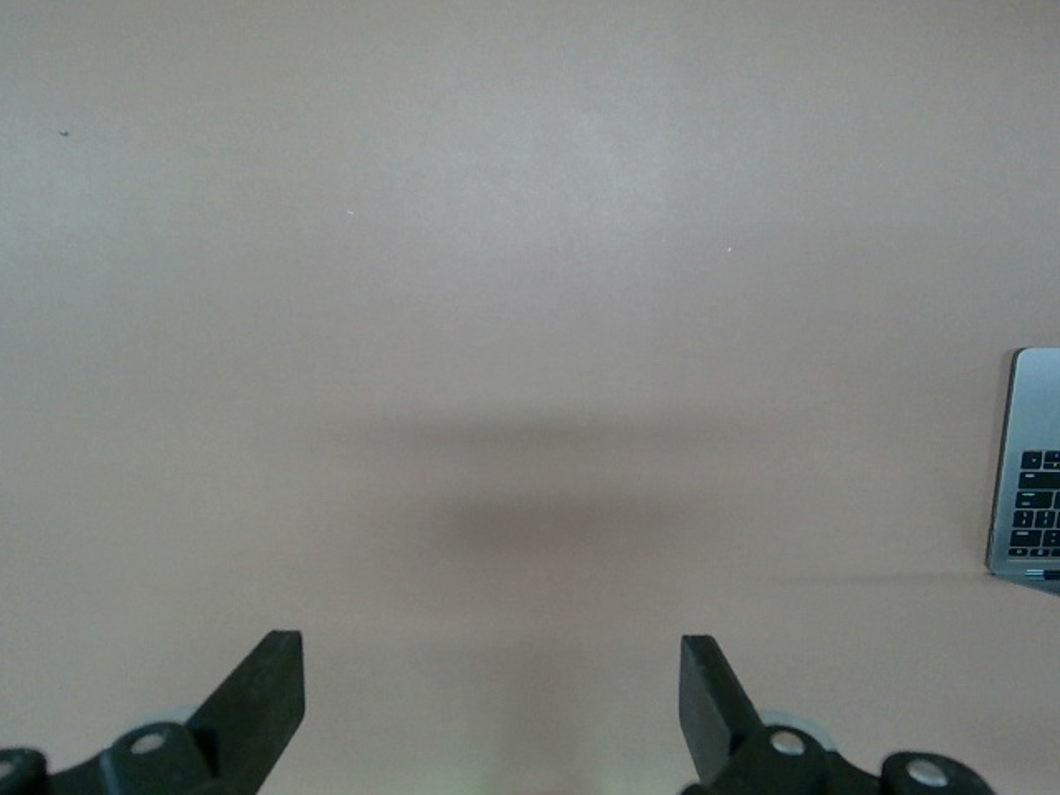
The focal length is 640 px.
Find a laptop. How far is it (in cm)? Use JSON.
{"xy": [1024, 525], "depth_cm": 57.7}
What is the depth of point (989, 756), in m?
0.626
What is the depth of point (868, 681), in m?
0.617
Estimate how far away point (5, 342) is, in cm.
59.3
